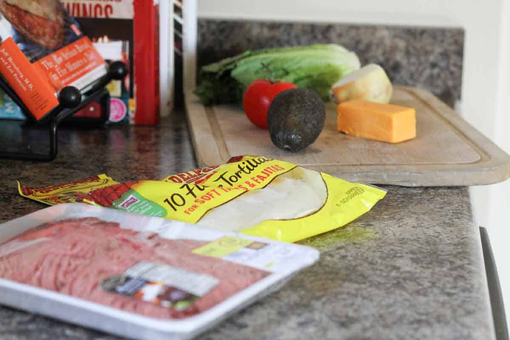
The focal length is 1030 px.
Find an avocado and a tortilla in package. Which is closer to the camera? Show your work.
Avocado: at (296, 119), depth ≈ 106.3 cm
Tortilla in package: at (244, 199), depth ≈ 87.4 cm
Comparison: 87.4 < 106.3
Closer to the camera: tortilla in package
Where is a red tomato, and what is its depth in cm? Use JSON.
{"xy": [262, 99], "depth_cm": 120.0}
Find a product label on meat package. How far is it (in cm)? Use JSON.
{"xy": [161, 285], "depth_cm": 72.0}
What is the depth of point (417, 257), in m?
0.830
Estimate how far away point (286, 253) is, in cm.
75.7
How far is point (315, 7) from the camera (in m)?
1.482
